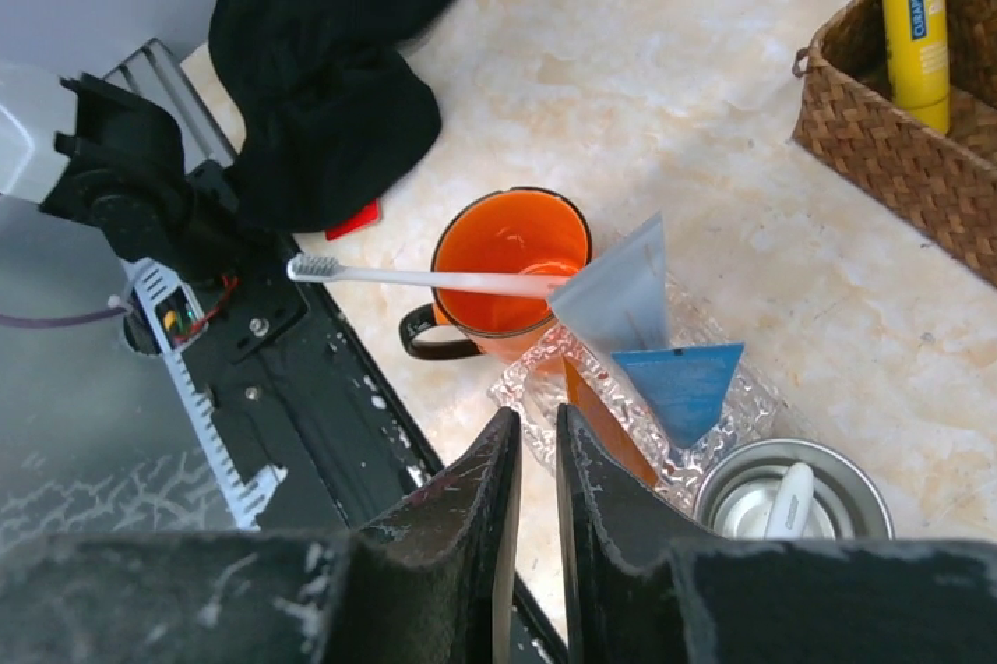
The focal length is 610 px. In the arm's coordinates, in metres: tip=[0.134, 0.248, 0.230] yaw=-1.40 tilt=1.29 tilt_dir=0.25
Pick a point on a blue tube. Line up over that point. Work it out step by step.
Blue tube: pixel (682, 385)
Going straight down, the gripper lands at: (638, 517)
Gap right in the picture ≈ 0.033 m
Gap up in the picture ≈ 0.034 m
Picture right, in the arm's axes = (cos(yaw), sin(yaw)) = (cos(-1.40), sin(-1.40)) = (0.170, -0.985)
Picture up, in the arm's axes = (-sin(yaw), cos(yaw)) = (0.985, 0.170)
Move = gap right · picture right + gap up · picture up = 0.033 · (0.170, -0.985) + 0.034 · (0.985, 0.170) = (0.039, -0.027) m
Goal = tip + move = (0.134, 0.248) + (0.039, -0.027) = (0.173, 0.221) m
Distance to move = √(0.039² + (-0.027)²) = 0.047 m
Lined up to begin with (within 0.02 m)? 0.047 ≥ 0.02, so no
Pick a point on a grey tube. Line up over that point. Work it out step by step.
Grey tube: pixel (619, 295)
Going straight down, the gripper lands at: (638, 517)
Gap right in the picture ≈ 0.014 m, ignoring height (the point only appears left of the landing spot because of the viewpoint)
Gap up in the picture ≈ 0.062 m
Picture right, in the arm's axes = (cos(yaw), sin(yaw)) = (cos(-1.40), sin(-1.40)) = (0.170, -0.985)
Picture up, in the arm's axes = (-sin(yaw), cos(yaw)) = (0.985, 0.170)
Move = gap right · picture right + gap up · picture up = 0.014 · (0.170, -0.985) + 0.062 · (0.985, 0.170) = (0.063, -0.003) m
Goal = tip + move = (0.134, 0.248) + (0.063, -0.003) = (0.197, 0.245) m
Distance to move = √(0.063² + (-0.003)²) = 0.063 m
Lined up to begin with (within 0.02 m)? 0.063 ≥ 0.02, so no
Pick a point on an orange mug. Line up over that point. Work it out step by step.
Orange mug: pixel (507, 246)
Going straight down, the gripper lands at: (638, 517)
Gap right in the picture ≈ -0.064 m
Gap up in the picture ≈ 0.151 m
Picture right, in the arm's axes = (cos(yaw), sin(yaw)) = (cos(-1.40), sin(-1.40)) = (0.170, -0.985)
Picture up, in the arm's axes = (-sin(yaw), cos(yaw)) = (0.985, 0.170)
Move = gap right · picture right + gap up · picture up = -0.064 · (0.170, -0.985) + 0.151 · (0.985, 0.170) = (0.138, 0.089) m
Goal = tip + move = (0.134, 0.248) + (0.138, 0.089) = (0.272, 0.337) m
Distance to move = √(0.138² + 0.089²) = 0.164 m
Lined up to begin with (within 0.02 m)? 0.164 ≥ 0.02, so no
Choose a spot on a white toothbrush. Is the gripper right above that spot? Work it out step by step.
White toothbrush: pixel (423, 278)
Going straight down, the gripper lands at: (638, 517)
Gap right in the picture ≈ -0.095 m
Gap up in the picture ≈ 0.112 m
Picture right, in the arm's axes = (cos(yaw), sin(yaw)) = (cos(-1.40), sin(-1.40)) = (0.170, -0.985)
Picture up, in the arm's axes = (-sin(yaw), cos(yaw)) = (0.985, 0.170)
Move = gap right · picture right + gap up · picture up = -0.095 · (0.170, -0.985) + 0.112 · (0.985, 0.170) = (0.094, 0.113) m
Goal = tip + move = (0.134, 0.248) + (0.094, 0.113) = (0.228, 0.361) m
Distance to move = √(0.094² + 0.113²) = 0.147 m
Lined up (within 0.02 m)? 0.147 ≥ 0.02, so no
